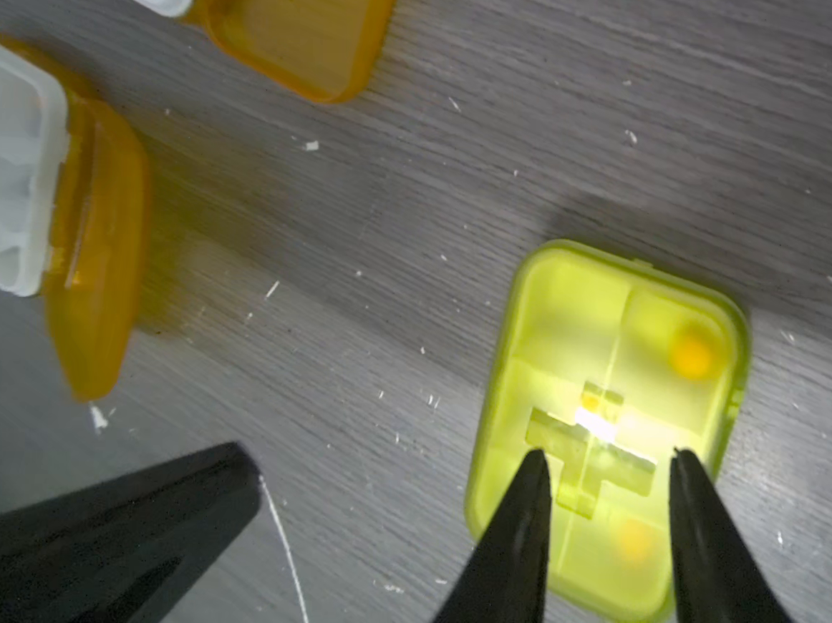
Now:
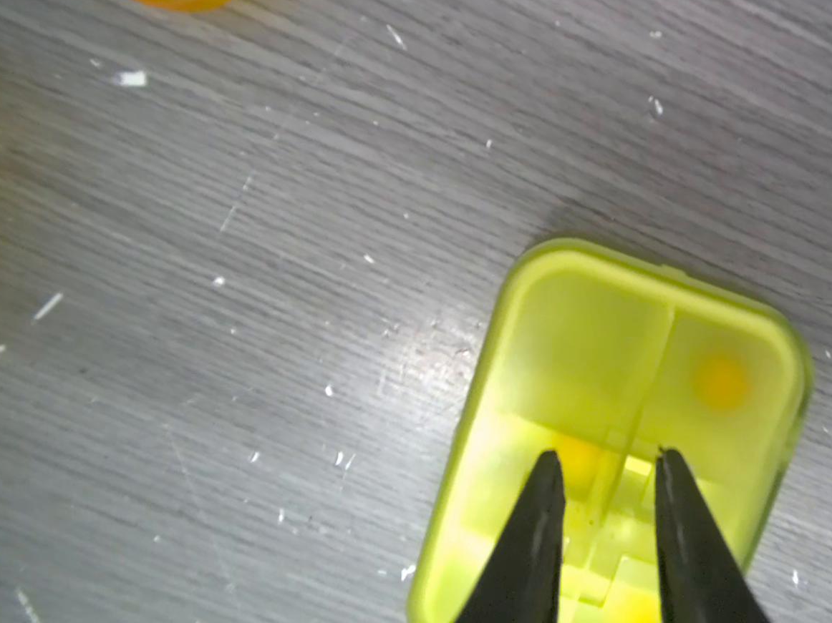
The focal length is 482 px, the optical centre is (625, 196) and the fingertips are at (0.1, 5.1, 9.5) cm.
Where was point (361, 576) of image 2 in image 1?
[446, 488]
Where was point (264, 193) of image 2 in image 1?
[382, 214]
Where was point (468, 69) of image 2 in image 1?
[500, 121]
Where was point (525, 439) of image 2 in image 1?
[539, 387]
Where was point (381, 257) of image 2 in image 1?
[451, 256]
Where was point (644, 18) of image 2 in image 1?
[618, 71]
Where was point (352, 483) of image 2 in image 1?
[439, 419]
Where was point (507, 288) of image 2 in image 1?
[518, 276]
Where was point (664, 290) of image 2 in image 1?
[633, 278]
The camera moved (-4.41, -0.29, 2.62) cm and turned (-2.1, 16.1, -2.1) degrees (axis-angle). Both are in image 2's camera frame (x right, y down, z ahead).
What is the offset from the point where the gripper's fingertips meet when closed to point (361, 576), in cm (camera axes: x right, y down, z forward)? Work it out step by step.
In image 1: (446, 488)
Lens distortion: small
Without the rotation = (446, 488) rotated by (2.1, -16.1, 2.1) degrees = (263, 500)
Disparity in x = 263 − 361 = -98 px
Pixels from centre = 263 − 625 = -362 px
Depth = (focal length × move right − pixels from centre × move ahead) / disparity = (482 × (-4.41) − (-362) × 2.62) / (-98) = (-2125.62 − (-948.44)) / (-98) = -1177.18 / (-98) = 12.0 cm
Right of the camera ≈ -6.6 cm
Down from the camera ≈ 8.9 cm
Offset = (right, down, depth) − fingertips = (-6.6, 8.9, 12.0) − (0.1, 5.1, 9.5) = (-6.7, 3.8, 2.5) cm
Between the fingers? no
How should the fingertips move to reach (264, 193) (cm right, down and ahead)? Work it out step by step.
In image 1: (382, 214)
Lens distortion: small
Without the rotation = (382, 214) rotated by (2.1, -16.1, 2.1) degrees = (178, 184)
Disparity in x = 178 − 264 = -86 px
Pixels from centre = 178 − 625 = -447 px
Depth = (focal length × move right − pixels from centre × move ahead) / disparity = (482 × (-4.41) − (-447) × 2.62) / (-86) = (-2125.62 − (-1171.14)) / (-86) = -954.48 / (-86) = 11.1 cm
Right of the camera = (x − centre x) × depth / focal length = (264 − 625) × 11.1 / 482 = -8.3 cm
Down from the camera = (y − centre y) × depth / focal length = (193 − 196) × 11.1 / 482 = -0.1 cm
Offset = (right, down, depth) − fingertips = (-8.3, -0.1, 11.1) − (0.1, 5.1, 9.5) = (-8.4, -5.2, 1.6) cm
Between the fingers? no
